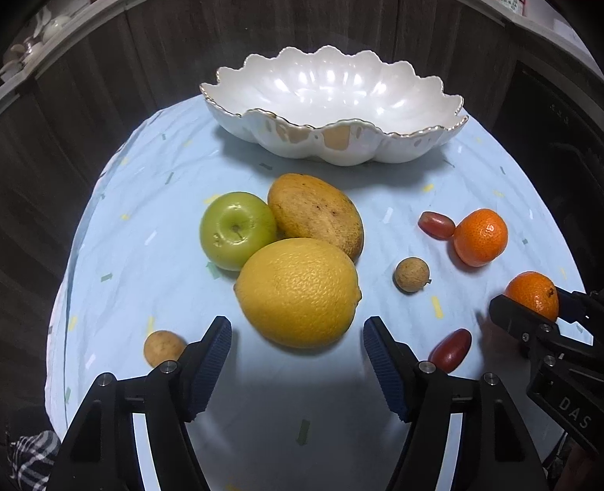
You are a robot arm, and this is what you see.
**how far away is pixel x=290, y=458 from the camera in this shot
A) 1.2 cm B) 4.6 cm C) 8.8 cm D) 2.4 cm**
C)

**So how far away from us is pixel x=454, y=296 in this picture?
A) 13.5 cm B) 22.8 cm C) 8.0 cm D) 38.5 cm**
A)

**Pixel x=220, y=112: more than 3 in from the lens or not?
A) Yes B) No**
A)

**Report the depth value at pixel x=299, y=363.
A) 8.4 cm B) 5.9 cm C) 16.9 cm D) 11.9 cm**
D)

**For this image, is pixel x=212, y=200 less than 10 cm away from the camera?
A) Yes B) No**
B)

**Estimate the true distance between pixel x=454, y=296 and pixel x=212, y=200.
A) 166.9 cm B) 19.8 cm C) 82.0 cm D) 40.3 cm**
B)

